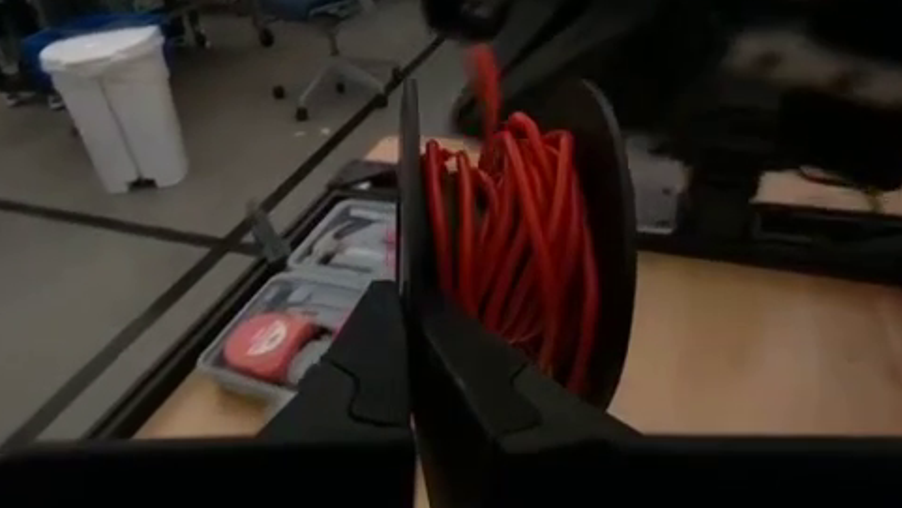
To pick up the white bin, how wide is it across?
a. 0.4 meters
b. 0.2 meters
a
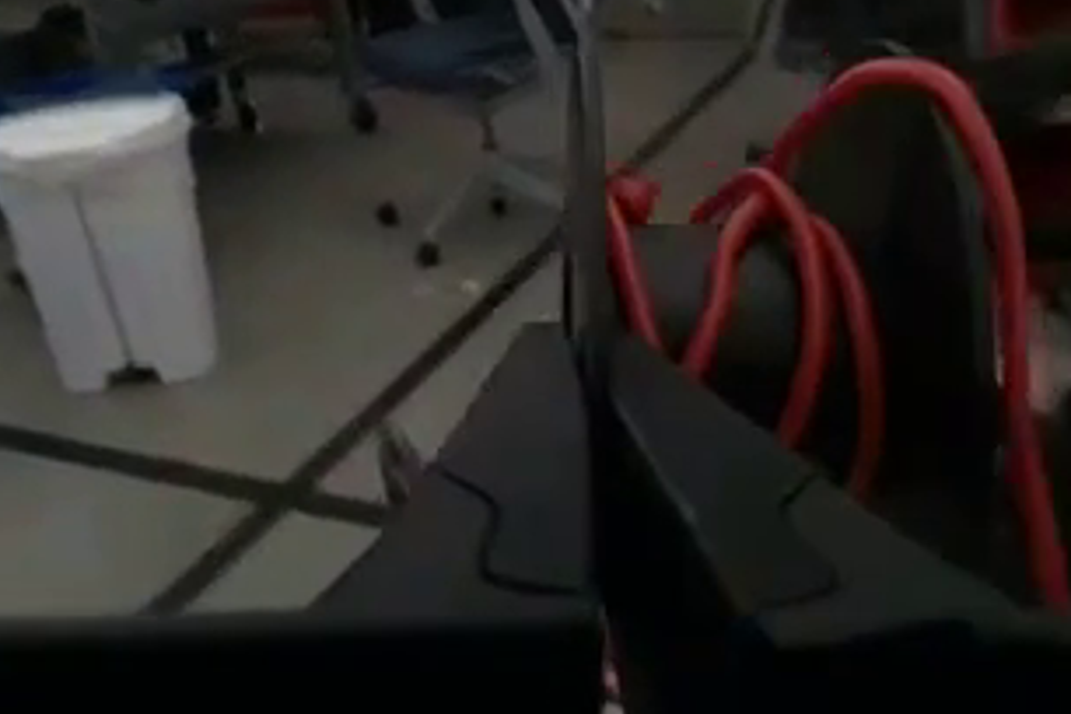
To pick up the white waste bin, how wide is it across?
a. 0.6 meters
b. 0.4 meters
b
